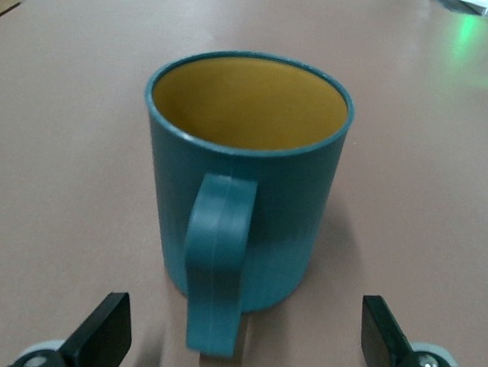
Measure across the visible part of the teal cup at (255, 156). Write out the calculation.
Real size ≈ 11.8 cm
Endpoints: (243, 52), (272, 304)
Apparent size = √((272 - 243)² + (304 - 52)²) = 254 px
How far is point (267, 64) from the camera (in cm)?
18.9
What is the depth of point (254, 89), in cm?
19.4
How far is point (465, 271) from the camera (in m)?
0.216
